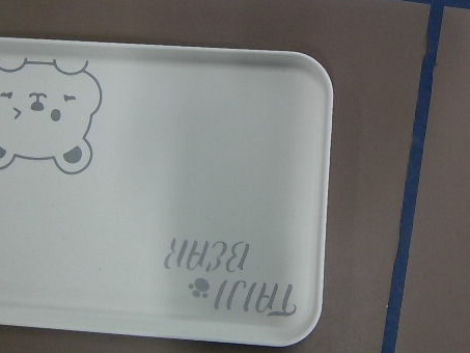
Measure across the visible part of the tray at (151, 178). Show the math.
Physical size ≈ 22.5 cm
Edges: (139, 334), (154, 46)
Apparent size = √((154 - 139)² + (334 - 46)²) = 288 px
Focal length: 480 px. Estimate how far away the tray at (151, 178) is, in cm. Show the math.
Depth = focal length × physical size / apparent size = 480 × 22.5 / 288 = 37.5 cm
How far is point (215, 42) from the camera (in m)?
0.380
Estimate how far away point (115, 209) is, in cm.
37.9
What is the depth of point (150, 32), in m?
0.382
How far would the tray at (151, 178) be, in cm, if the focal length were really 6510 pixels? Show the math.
Depth = focal length × physical size / apparent size = 6510 × 22.5 / 288 = 508.6 cm
